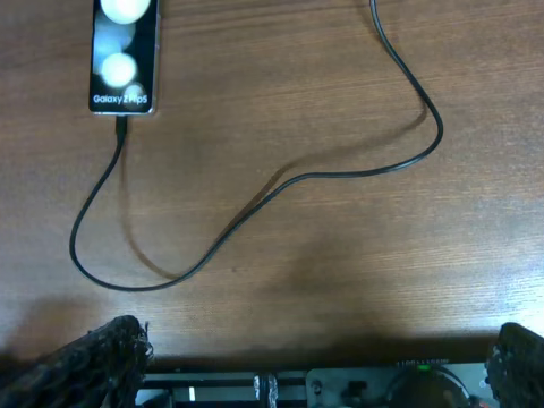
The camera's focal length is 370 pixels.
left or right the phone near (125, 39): left
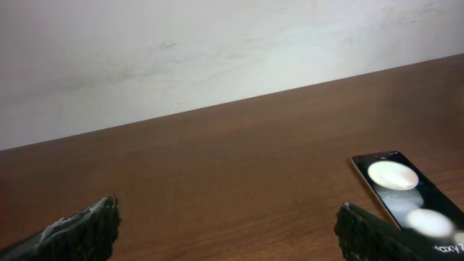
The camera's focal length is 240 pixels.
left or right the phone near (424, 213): right
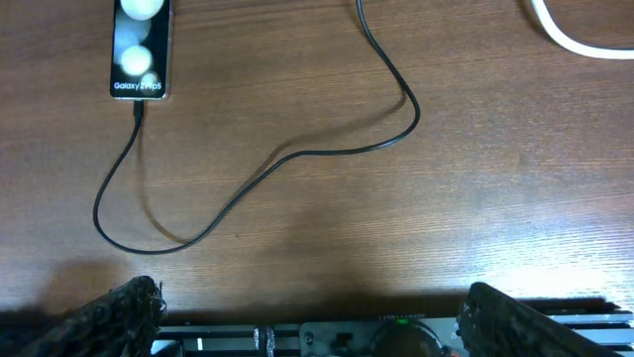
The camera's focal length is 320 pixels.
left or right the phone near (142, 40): left
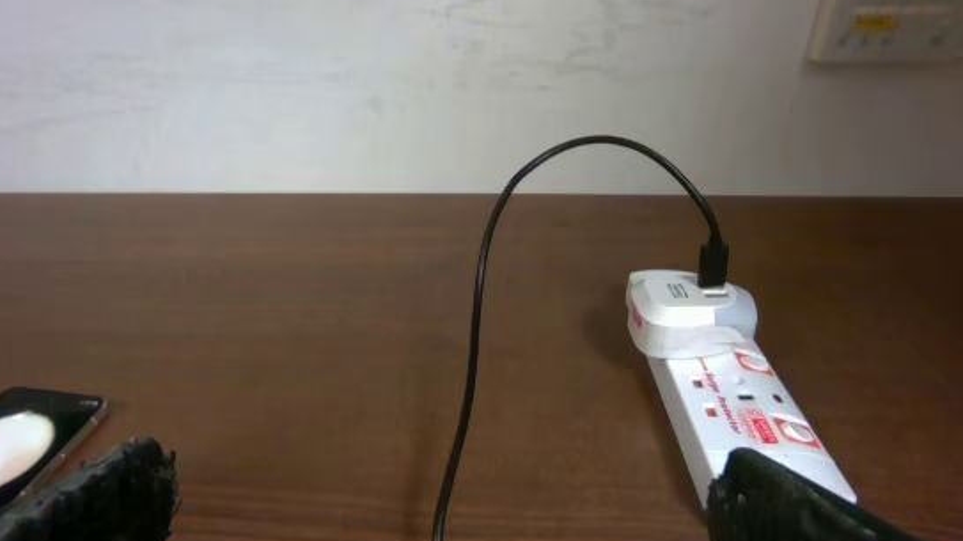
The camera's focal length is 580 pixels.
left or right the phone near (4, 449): left
